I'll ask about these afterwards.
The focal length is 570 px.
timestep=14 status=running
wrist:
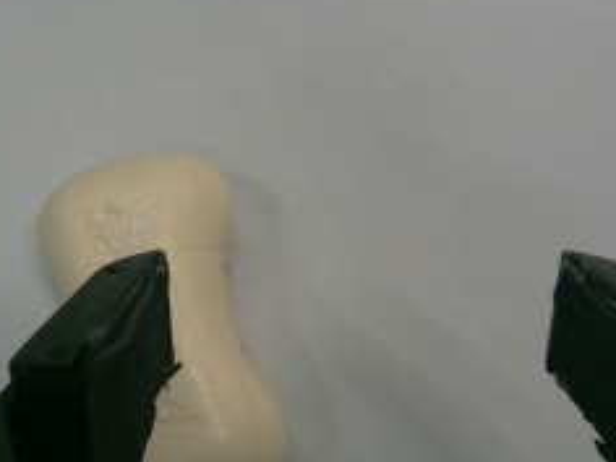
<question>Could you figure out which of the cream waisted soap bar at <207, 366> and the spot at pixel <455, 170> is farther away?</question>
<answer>spot at pixel <455, 170></answer>
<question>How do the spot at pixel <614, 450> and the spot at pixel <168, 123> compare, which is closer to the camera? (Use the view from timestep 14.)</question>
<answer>spot at pixel <614, 450></answer>
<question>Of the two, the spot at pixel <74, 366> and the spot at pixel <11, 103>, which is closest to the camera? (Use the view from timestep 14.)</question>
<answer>spot at pixel <74, 366></answer>
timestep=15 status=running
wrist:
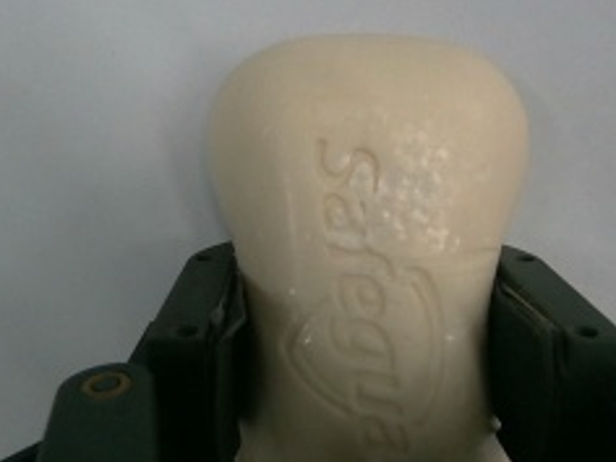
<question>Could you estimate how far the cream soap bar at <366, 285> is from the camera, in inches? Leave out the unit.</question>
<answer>2.8</answer>
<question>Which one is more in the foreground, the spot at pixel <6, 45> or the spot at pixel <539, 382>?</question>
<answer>spot at pixel <539, 382></answer>
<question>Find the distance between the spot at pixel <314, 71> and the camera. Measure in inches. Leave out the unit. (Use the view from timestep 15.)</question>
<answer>3.0</answer>
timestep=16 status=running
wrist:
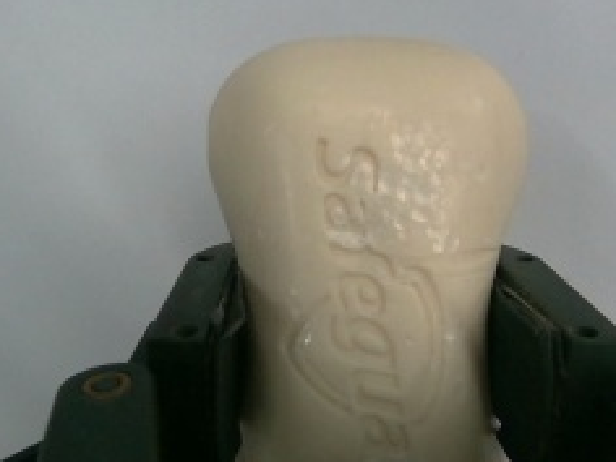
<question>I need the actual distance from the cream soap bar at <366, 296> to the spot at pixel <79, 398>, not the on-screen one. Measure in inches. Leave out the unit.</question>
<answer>1.5</answer>
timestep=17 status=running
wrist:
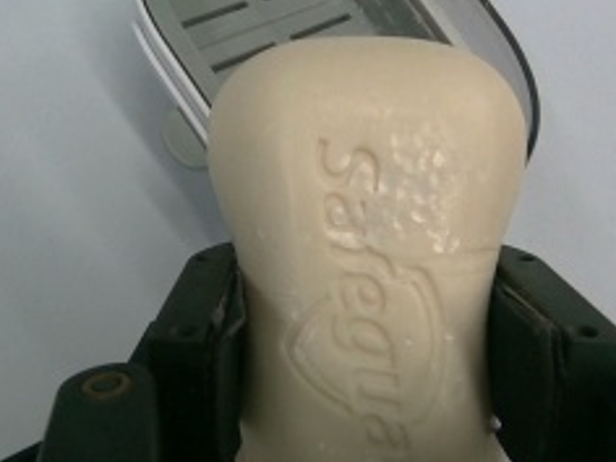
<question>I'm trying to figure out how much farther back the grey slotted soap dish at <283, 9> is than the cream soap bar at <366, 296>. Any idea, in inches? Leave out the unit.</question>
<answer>3.9</answer>
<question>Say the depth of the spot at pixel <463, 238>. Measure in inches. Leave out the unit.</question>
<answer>3.1</answer>
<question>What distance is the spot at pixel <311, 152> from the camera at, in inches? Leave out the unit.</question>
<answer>3.0</answer>
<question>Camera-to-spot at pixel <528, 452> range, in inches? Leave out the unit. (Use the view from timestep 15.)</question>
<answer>2.9</answer>
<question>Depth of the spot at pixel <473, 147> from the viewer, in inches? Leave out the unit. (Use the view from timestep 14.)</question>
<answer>7.2</answer>
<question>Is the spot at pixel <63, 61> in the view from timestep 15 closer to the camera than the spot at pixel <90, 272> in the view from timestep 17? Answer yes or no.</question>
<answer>Yes</answer>
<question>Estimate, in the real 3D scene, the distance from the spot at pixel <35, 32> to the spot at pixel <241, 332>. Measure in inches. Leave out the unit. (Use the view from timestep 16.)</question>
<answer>5.2</answer>
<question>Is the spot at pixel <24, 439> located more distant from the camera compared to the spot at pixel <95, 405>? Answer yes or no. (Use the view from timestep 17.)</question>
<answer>Yes</answer>
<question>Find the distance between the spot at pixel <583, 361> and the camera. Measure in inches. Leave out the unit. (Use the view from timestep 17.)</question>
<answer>2.7</answer>
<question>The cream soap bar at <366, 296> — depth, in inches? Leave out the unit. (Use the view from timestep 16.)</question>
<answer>3.0</answer>
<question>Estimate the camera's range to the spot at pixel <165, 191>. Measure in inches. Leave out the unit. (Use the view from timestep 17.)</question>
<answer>7.8</answer>
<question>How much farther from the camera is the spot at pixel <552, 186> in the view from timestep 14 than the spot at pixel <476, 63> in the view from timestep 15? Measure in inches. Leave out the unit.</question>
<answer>3.8</answer>
